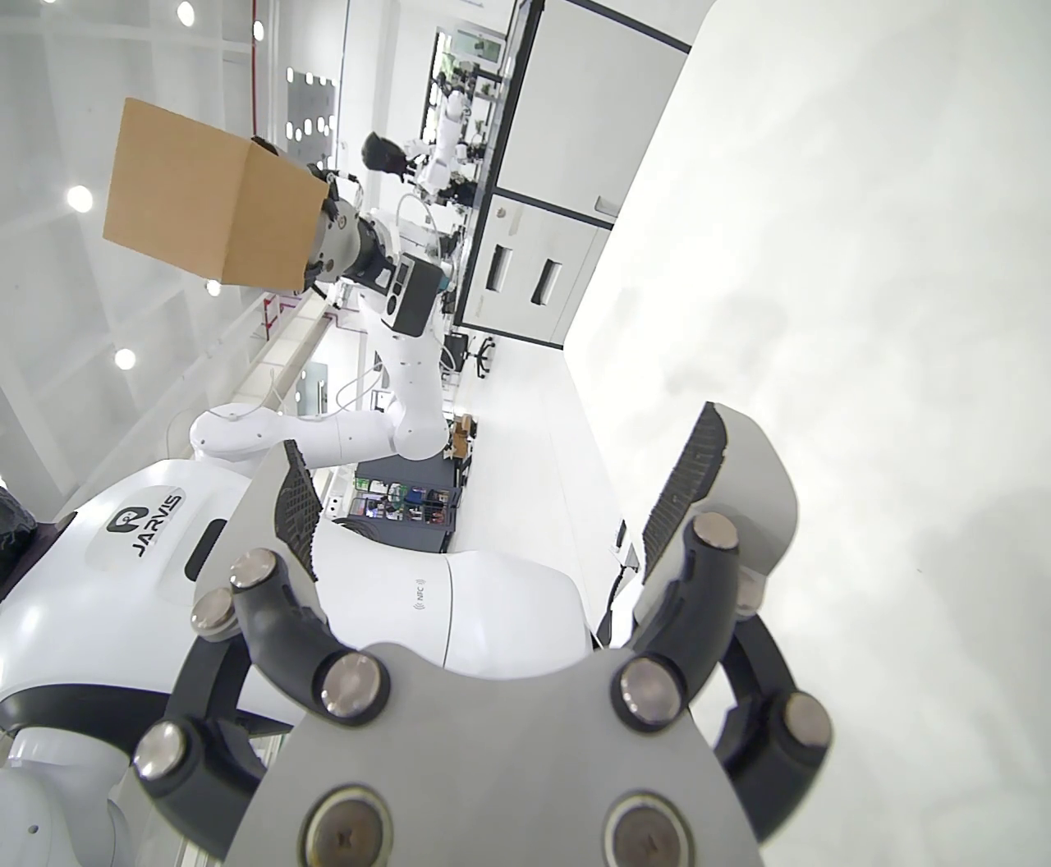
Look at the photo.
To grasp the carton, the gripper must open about 8.2 centimeters.
